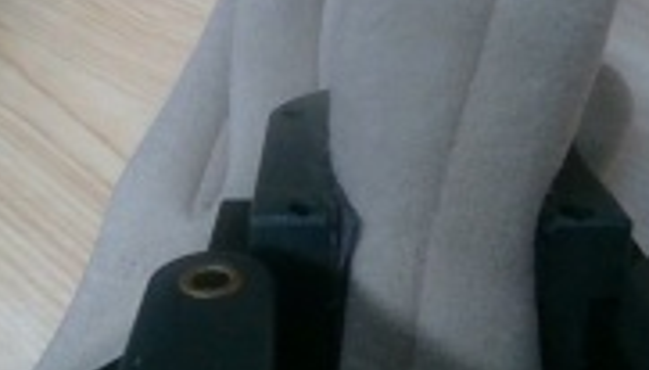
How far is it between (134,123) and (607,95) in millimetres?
107

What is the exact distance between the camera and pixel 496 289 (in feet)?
0.26

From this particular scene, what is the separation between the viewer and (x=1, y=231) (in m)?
0.19

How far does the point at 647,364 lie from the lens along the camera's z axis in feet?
0.21

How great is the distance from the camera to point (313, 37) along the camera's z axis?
0.12 metres

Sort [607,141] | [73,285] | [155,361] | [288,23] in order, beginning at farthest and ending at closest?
[73,285] > [607,141] > [288,23] > [155,361]

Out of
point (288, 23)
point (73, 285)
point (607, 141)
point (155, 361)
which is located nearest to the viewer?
point (155, 361)

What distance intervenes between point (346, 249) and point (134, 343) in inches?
0.97

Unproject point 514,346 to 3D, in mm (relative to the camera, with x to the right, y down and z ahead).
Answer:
(19, 16, 79)

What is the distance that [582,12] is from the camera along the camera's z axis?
7.3 cm

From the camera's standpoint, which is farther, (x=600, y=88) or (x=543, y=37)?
(x=600, y=88)

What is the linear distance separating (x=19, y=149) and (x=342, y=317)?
139 millimetres

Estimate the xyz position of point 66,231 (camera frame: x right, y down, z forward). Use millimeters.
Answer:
(-60, 11, 183)

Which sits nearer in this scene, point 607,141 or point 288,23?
point 288,23

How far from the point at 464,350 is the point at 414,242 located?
0.01m

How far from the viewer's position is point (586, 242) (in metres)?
0.08

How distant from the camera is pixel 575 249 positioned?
77mm

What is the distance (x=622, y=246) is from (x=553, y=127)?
0.044 feet

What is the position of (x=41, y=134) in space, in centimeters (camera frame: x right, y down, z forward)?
(-7.0, -1.3, 19.4)

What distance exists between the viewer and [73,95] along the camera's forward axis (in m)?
0.20

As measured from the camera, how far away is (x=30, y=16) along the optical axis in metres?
0.21

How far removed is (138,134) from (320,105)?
91mm

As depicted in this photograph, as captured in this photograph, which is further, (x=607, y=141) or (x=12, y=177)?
(x=12, y=177)
